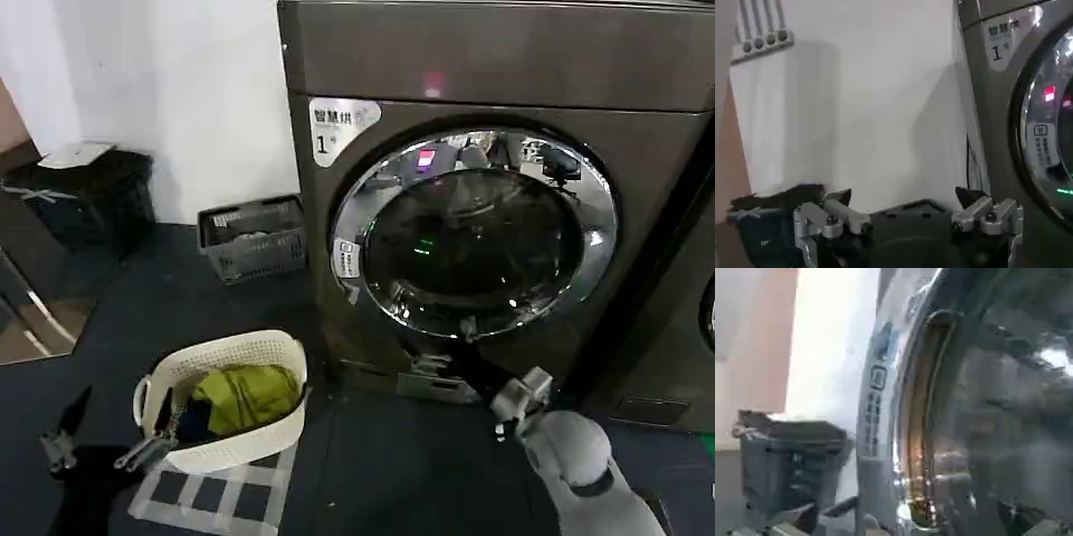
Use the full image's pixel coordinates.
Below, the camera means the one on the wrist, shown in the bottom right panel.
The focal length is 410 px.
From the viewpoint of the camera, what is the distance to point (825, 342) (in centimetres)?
192.9

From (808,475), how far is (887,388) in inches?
49.45

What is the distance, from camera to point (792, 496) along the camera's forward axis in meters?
1.521

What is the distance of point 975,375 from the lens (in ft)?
1.319

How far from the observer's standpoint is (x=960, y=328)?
1.279ft

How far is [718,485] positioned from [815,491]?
77.3 centimetres

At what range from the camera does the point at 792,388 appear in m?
2.108

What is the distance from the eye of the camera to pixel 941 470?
1.309 ft

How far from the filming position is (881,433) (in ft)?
1.270

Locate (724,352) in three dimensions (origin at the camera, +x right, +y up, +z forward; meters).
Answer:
(-0.644, 0.188, 1.565)

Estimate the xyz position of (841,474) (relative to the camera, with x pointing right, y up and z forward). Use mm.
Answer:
(-207, -286, 1624)

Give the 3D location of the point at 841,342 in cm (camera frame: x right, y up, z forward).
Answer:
(-23.3, 26.5, 184.8)

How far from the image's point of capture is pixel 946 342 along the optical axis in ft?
1.284

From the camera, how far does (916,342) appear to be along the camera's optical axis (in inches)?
14.67
